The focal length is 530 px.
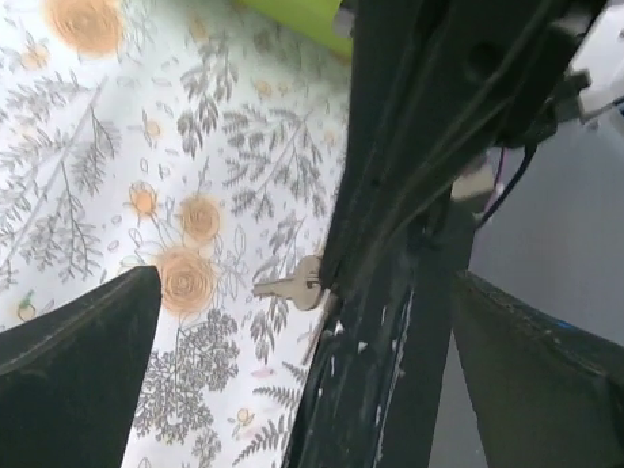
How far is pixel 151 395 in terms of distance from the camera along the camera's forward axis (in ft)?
0.983

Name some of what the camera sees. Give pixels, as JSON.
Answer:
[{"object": "key", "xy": [292, 284]}]

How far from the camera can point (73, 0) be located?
32.0 cm

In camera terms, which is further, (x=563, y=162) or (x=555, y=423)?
(x=563, y=162)

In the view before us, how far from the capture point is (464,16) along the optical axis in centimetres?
11.9

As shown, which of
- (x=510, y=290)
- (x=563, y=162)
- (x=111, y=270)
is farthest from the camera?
(x=563, y=162)

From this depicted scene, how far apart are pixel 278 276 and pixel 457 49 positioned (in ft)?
0.860

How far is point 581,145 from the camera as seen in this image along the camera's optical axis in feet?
2.380

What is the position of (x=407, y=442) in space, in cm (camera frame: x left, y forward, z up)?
(-7.3, 40.9, -15.9)

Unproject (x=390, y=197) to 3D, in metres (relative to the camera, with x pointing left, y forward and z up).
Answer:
(-0.022, 0.147, 0.010)

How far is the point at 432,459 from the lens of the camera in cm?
42.3

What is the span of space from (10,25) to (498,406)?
0.318 metres

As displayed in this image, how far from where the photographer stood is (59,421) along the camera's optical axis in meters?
0.092

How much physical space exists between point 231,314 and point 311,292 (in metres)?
0.164

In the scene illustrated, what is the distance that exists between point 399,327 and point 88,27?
31.0 cm

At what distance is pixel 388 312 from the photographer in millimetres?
428

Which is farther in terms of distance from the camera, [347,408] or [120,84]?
[347,408]

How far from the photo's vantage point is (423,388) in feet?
1.418
